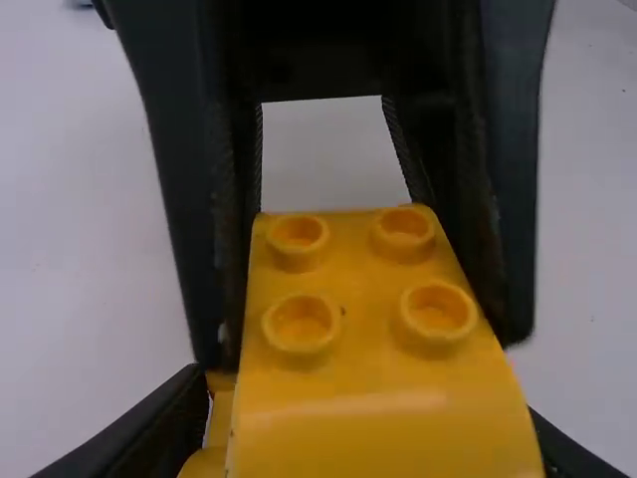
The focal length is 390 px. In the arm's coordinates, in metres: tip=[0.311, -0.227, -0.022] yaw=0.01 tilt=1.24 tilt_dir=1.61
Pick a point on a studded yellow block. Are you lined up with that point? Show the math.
Studded yellow block: at (369, 329)
Spot straight below the gripper: (329, 383)
Offset right in the picture ≈ 0.010 m
Offset up in the picture ≈ -0.015 m (measured parallel to the ground, though from here the point appears above the landing spot)
Picture right, in the arm's axes = (cos(yaw), sin(yaw)) = (cos(0.01), sin(0.01)) = (1.000, 0.010)
Picture up, in the arm's axes = (-sin(yaw), cos(yaw)) = (-0.010, 1.000)
Move = offset right × picture right + offset up × picture up = 0.010 × (1.000, 0.010) + (-0.015) × (-0.010, 1.000) = (0.010, -0.015) m
Goal = tip + move = (0.311, -0.227) + (0.010, -0.015) = (0.321, -0.242) m
Length of the move = √(0.010² + (-0.015)²) = 0.018 m
Lined up (within 0.02 m)? 0.018 < 0.02, so yes
